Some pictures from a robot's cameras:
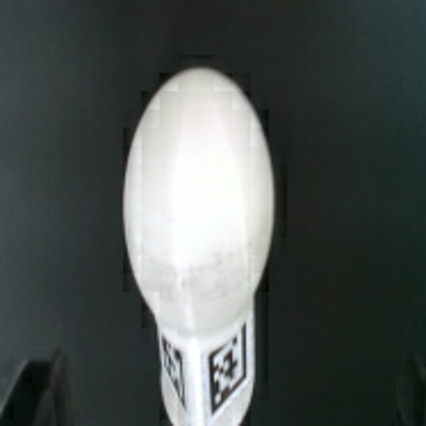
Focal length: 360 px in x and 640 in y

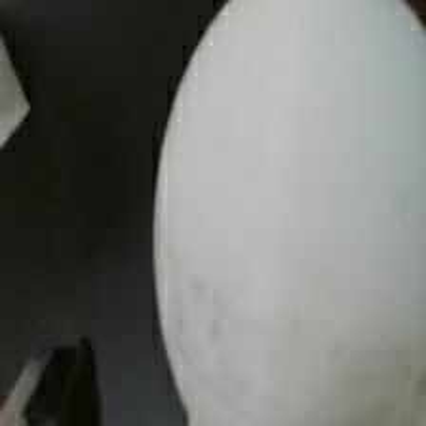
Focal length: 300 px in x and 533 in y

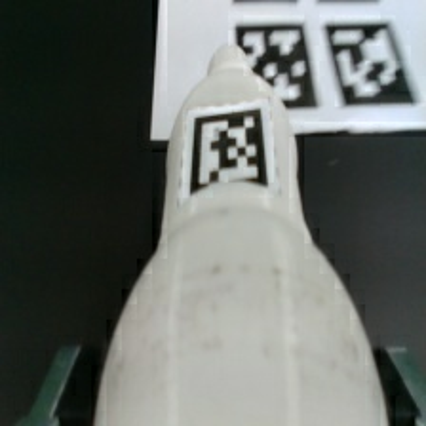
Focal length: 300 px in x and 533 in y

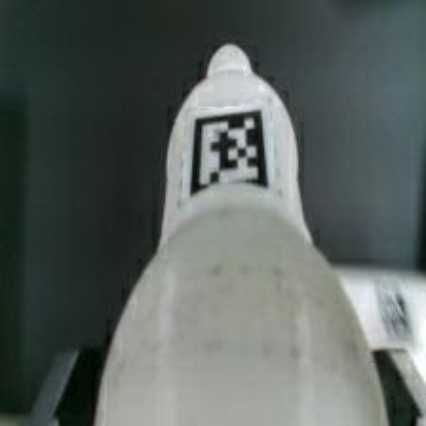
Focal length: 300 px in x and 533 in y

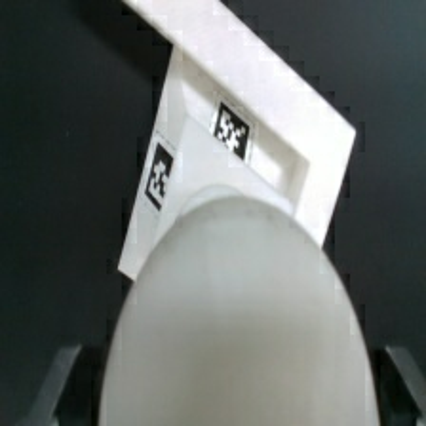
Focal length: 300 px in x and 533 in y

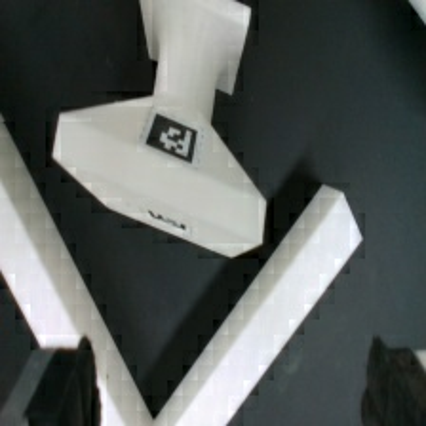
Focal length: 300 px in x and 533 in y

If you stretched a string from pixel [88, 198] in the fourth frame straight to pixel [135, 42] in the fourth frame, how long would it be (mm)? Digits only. 75
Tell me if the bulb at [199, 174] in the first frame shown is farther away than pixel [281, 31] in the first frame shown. No.
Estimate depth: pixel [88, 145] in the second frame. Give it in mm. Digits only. 98
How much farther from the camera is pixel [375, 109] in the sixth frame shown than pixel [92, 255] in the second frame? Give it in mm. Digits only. 108
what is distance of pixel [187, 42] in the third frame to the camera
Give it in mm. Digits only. 201
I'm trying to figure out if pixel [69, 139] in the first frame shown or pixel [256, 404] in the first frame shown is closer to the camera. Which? pixel [69, 139] in the first frame shown
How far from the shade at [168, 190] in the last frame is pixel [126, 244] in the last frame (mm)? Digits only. 97
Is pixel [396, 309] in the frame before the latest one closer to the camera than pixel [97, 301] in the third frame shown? No.
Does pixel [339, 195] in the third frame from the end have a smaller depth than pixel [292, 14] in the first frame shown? No.
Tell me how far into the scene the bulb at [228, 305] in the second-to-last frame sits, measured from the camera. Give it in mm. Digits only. 61
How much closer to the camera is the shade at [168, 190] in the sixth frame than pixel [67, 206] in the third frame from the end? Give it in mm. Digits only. 103
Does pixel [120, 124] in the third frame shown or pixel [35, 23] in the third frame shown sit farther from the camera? pixel [35, 23] in the third frame shown
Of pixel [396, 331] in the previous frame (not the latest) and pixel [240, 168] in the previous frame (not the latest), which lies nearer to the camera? pixel [240, 168] in the previous frame (not the latest)
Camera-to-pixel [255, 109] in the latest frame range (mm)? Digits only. 206
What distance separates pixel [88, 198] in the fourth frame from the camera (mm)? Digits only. 227
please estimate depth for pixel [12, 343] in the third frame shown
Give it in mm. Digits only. 130
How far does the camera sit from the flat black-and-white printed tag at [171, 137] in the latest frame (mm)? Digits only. 135
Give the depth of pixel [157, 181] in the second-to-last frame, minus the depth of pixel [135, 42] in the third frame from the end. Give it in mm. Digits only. -36
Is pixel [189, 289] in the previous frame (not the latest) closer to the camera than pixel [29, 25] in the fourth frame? Yes.
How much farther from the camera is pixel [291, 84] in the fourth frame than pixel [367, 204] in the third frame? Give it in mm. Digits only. 68
